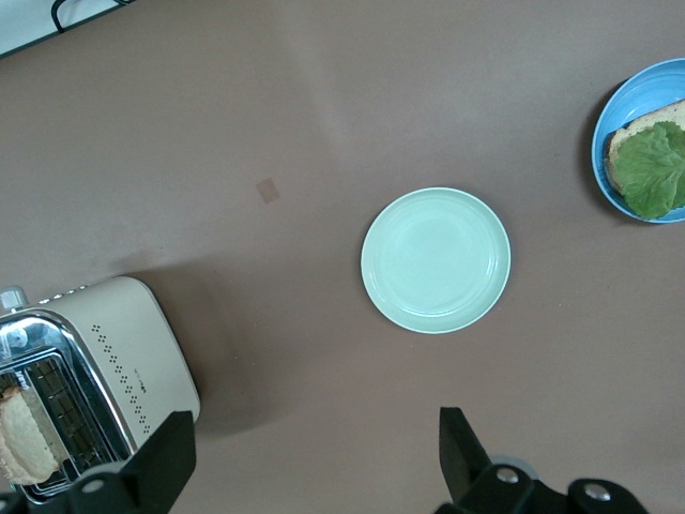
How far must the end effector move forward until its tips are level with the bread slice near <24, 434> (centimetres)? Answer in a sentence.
Depth-wise, along the approach, the bread slice near <24, 434> lies in front of the fingers by 25.0 cm.
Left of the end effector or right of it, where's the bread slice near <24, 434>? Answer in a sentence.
For alignment with the bread slice near <24, 434>, the direction of travel is left.
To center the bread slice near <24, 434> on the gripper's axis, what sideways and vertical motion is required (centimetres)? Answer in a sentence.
It's 32.3 cm left and 13.9 cm down in the gripper's frame.
